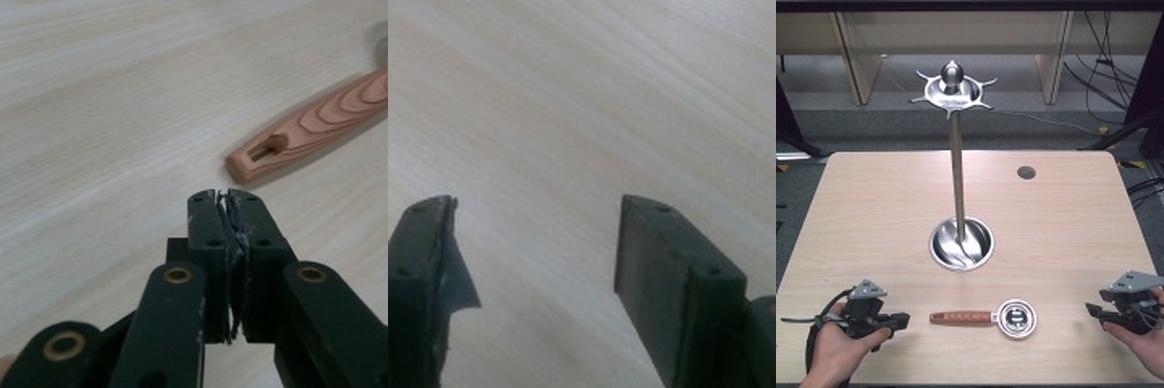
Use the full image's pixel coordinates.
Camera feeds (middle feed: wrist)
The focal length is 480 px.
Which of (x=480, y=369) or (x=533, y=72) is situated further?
(x=533, y=72)

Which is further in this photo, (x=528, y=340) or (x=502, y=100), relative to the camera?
(x=502, y=100)

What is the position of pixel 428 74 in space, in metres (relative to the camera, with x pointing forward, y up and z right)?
(0.171, 0.044, -0.056)

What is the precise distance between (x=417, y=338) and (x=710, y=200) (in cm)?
12.9

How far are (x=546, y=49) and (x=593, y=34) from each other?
2.0 centimetres

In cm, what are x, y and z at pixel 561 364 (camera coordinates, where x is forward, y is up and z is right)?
(14.3, -5.0, -0.6)

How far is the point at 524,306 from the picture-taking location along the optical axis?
147 millimetres

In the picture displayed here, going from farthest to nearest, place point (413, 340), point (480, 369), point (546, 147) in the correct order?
point (546, 147) → point (480, 369) → point (413, 340)

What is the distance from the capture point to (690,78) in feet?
0.63

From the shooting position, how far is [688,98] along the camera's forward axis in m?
0.19

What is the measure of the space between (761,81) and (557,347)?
128 mm

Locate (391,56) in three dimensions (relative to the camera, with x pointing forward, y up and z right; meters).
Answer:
(0.170, 0.051, -0.071)

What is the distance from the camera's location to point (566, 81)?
0.18 metres

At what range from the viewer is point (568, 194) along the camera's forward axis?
16.4 centimetres

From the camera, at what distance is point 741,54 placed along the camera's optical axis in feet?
0.66

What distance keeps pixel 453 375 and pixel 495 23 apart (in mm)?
129

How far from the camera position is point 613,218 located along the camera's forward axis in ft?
0.54

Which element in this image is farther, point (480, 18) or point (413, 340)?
point (480, 18)

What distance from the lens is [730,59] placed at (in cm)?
20.0

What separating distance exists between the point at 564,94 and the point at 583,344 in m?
0.09

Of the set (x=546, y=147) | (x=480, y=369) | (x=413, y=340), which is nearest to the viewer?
(x=413, y=340)

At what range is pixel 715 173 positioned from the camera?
0.587 feet

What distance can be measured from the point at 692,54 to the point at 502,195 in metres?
0.10
